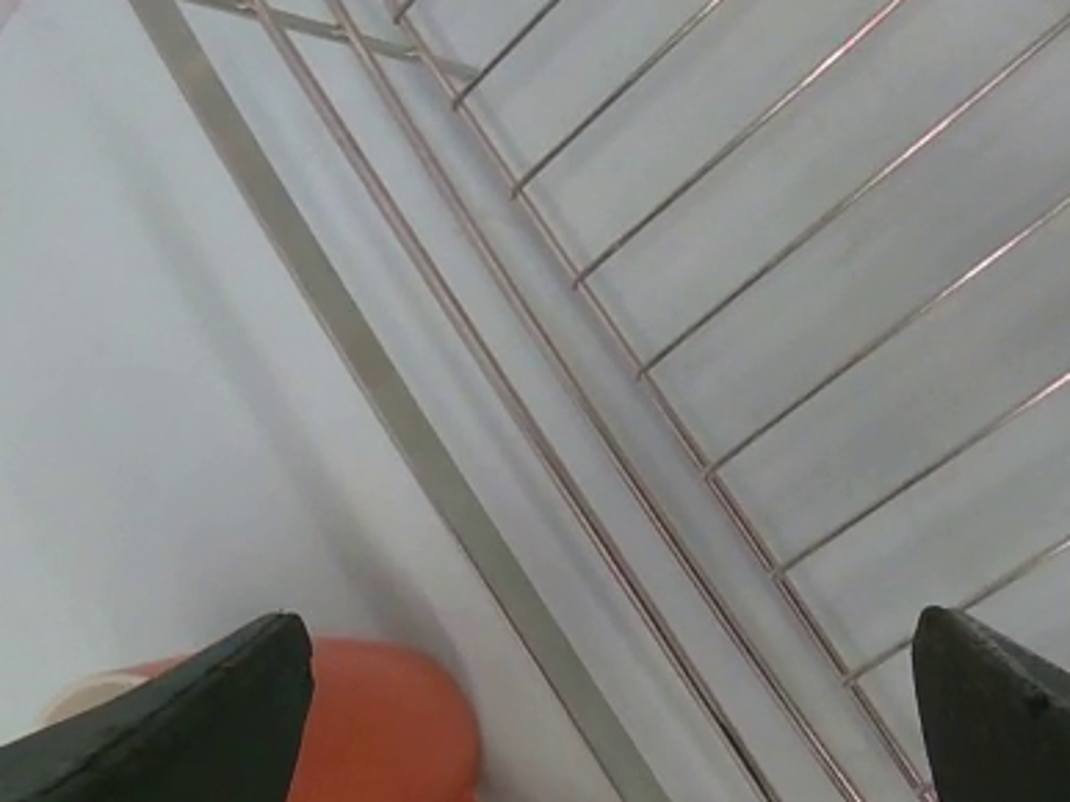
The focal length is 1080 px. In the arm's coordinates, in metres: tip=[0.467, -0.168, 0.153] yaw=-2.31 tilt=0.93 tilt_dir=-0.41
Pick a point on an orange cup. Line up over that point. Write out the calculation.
Orange cup: at (380, 797)
Going straight down, the gripper lands at: (829, 569)
Error right in the picture ≈ -0.100 m
Error up in the picture ≈ -0.056 m
Picture right, in the arm's axes = (cos(yaw), sin(yaw)) = (cos(-2.31), sin(-2.31)) = (-0.674, -0.739)
Picture up, in the arm's axes = (-sin(yaw), cos(yaw)) = (0.739, -0.674)
Move = error right × picture right + error up × picture up = -0.100 × (-0.674, -0.739) + (-0.056) × (0.739, -0.674) = (0.026, 0.112) m
Target = tip + move = (0.467, -0.168) + (0.026, 0.112) = (0.493, -0.056) m
Distance to move = √(0.026² + 0.112²) = 0.115 m
Lined up already (within 0.02 m)? 0.115 ≥ 0.02, so no
